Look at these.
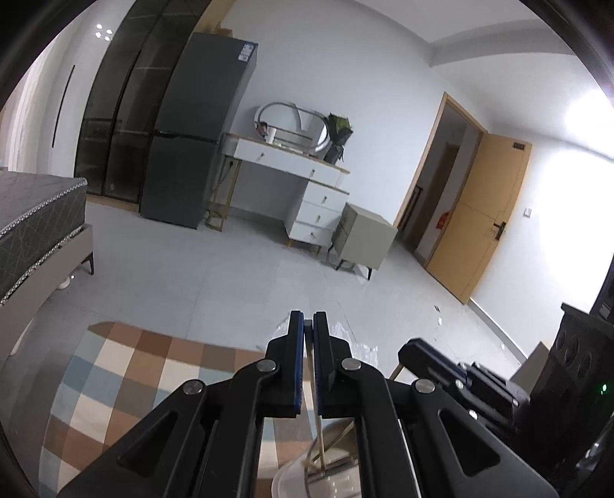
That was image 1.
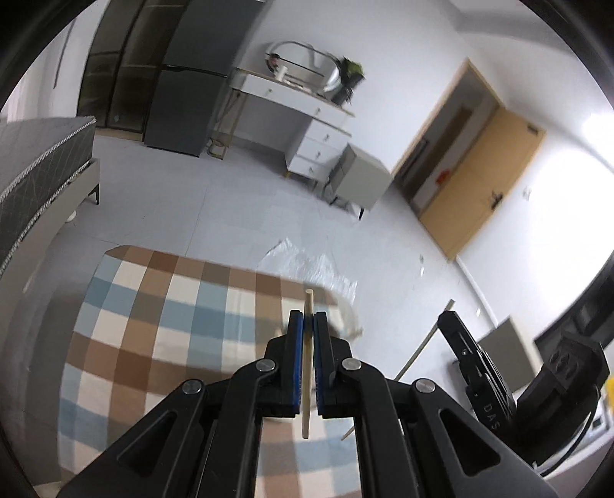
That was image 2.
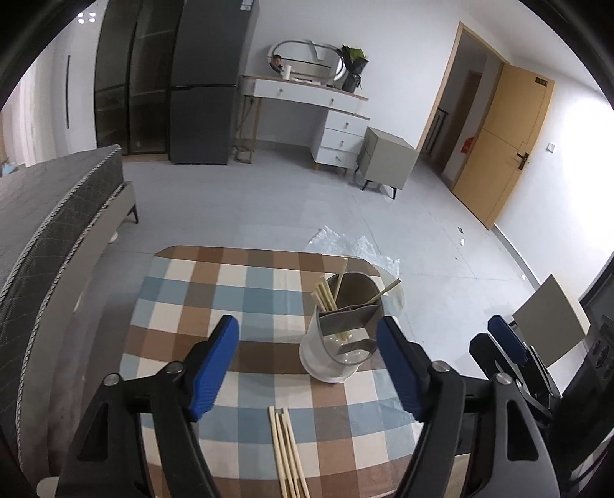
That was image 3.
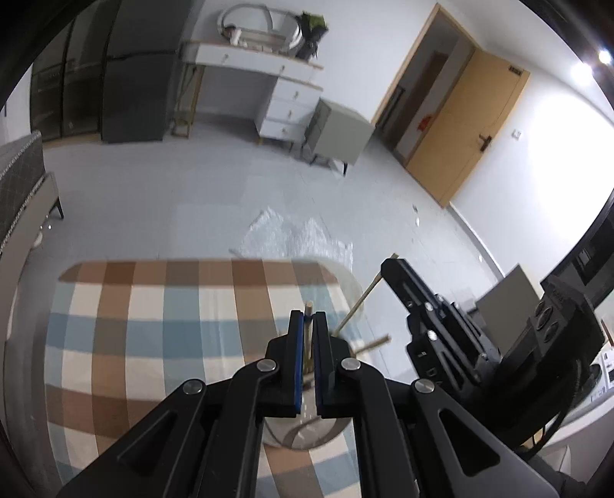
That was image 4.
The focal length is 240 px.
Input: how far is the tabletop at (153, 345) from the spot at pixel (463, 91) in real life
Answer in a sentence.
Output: The spot at pixel (463, 91) and the tabletop at (153, 345) are 3193 mm apart.
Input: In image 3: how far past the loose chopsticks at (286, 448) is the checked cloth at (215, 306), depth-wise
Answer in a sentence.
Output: The front-to-back separation from the loose chopsticks at (286, 448) back to the checked cloth at (215, 306) is 161 mm.
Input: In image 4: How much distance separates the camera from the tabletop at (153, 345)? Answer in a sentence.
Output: From where the picture was taken, the tabletop at (153, 345) is about 283 mm away.
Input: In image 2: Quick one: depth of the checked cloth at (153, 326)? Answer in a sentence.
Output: Along the camera's viewing axis, the checked cloth at (153, 326) is 347 mm out.
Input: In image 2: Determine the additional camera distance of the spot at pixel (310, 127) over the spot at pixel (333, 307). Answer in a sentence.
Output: Compared with the spot at pixel (333, 307), the spot at pixel (310, 127) is farther from the lens by 932 mm.
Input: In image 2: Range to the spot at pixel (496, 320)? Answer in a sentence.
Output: The spot at pixel (496, 320) lies at roughly 1836 mm from the camera.
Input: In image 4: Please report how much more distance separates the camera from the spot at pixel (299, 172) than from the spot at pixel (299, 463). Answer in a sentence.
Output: The spot at pixel (299, 172) is farther from the camera than the spot at pixel (299, 463) by 1286 mm.
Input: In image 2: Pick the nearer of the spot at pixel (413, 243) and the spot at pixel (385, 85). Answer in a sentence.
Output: Of the spot at pixel (413, 243) and the spot at pixel (385, 85), the shallower in depth is the spot at pixel (385, 85).
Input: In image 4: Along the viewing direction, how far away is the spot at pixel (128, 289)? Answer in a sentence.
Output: Looking through the camera, the spot at pixel (128, 289) is about 314 mm away.
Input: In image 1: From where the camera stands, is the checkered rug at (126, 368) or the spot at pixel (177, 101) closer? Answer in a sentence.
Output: Depth-wise, of the checkered rug at (126, 368) and the spot at pixel (177, 101), the nearer is the checkered rug at (126, 368).
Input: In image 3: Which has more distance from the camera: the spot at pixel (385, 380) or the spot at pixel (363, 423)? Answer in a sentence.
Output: Given the spot at pixel (363, 423) and the spot at pixel (385, 380), the farther one from the lens is the spot at pixel (385, 380).
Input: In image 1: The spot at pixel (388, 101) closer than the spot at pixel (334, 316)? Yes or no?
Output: no
